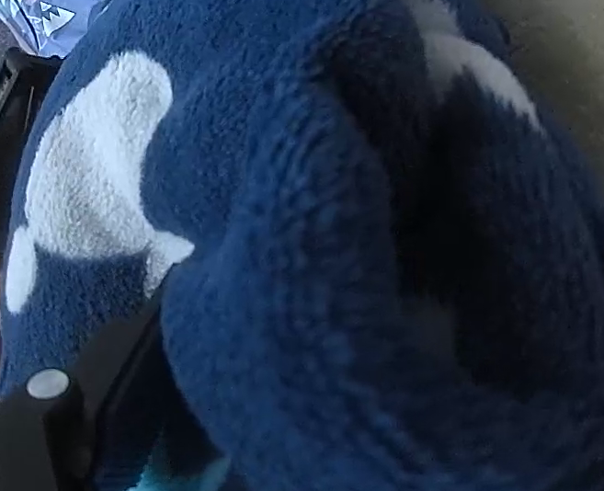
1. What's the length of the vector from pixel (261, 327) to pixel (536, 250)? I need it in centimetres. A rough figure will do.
That's roughly 4 cm.
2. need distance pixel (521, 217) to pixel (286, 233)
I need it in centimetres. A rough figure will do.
Estimated: 3 cm.
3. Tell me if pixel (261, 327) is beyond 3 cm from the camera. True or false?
true
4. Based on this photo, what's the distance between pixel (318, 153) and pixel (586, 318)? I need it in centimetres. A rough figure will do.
My estimate is 4 cm.
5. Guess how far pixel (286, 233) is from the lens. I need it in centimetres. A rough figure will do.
It's roughly 7 cm from the lens.
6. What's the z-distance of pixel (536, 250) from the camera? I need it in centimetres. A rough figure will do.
About 7 cm.
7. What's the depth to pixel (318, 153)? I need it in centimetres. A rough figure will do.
It's roughly 7 cm from the lens.
